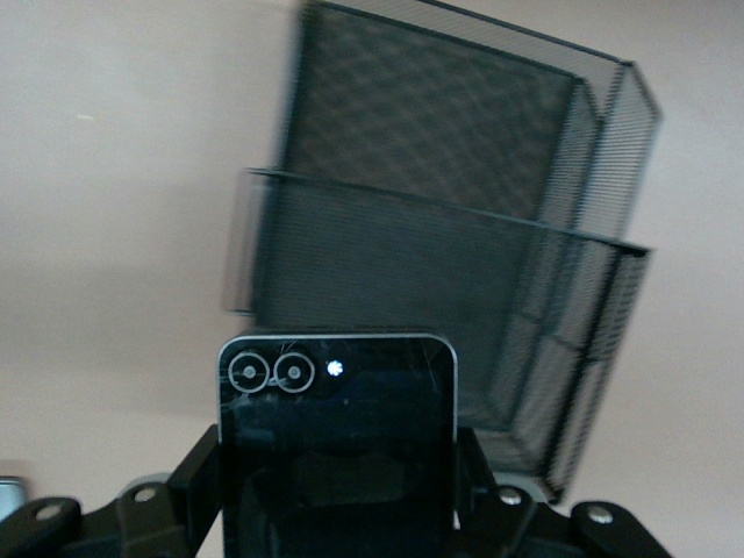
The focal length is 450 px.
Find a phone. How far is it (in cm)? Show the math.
Pixel: (340, 429)
Edge pixels: (221, 445), (453, 445)
Apparent span = 453 − 221 = 232 px
Actual span ≈ 7.3 cm
Depth = focal length × actual span / apparent span = 450 × 7.3 / 232 = 14.2 cm
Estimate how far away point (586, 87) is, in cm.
39.5
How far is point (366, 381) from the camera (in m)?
0.139
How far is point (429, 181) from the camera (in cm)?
40.9
